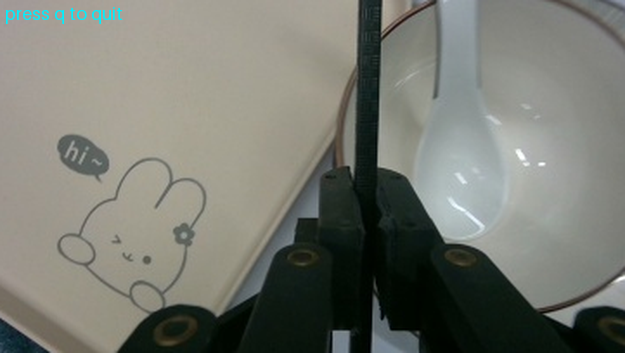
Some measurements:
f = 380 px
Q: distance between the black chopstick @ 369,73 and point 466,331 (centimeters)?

5.6 centimetres

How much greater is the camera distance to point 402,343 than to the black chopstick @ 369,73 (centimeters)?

10.7 centimetres

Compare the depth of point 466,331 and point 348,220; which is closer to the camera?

Point 466,331

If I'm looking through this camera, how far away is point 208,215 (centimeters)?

20.4 centimetres

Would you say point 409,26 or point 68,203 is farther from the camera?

Point 68,203

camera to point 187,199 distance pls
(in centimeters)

20.5 centimetres

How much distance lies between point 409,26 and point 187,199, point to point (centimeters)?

14.1 centimetres

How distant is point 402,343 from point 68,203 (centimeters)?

19.4 centimetres

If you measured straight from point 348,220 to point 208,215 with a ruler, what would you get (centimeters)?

14.0 centimetres

